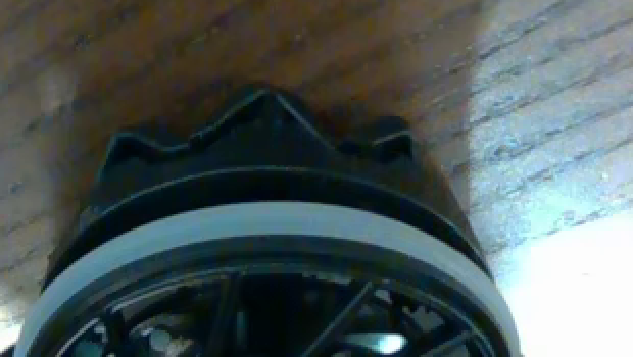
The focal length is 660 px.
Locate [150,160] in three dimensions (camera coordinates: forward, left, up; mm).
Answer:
(72, 18, 2)

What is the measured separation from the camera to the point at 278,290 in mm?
63

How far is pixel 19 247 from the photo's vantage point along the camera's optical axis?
0.279 feet

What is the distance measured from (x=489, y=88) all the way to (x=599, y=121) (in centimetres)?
1.5

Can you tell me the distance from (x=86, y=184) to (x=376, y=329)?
39 millimetres

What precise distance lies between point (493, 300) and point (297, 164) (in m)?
0.02

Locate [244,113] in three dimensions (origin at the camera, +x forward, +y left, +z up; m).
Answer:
(0.072, 0.008, 0.007)

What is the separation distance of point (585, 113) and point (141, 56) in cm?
5.1

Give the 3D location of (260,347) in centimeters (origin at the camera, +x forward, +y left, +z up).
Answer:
(6.6, 0.6, -1.6)

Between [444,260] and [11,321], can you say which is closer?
[444,260]

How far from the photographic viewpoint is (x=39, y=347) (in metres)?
0.06

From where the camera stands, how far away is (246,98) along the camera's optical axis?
7.2 centimetres

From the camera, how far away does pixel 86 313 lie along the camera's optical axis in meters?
0.06

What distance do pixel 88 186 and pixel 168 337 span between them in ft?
0.08

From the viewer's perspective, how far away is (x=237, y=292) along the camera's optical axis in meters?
0.06

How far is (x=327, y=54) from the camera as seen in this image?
0.07 m

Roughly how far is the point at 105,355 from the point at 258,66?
34mm

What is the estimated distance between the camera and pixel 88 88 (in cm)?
7.1

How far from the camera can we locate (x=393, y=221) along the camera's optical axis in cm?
6.2

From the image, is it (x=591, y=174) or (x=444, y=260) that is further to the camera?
(x=591, y=174)

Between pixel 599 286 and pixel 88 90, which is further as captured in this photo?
pixel 599 286
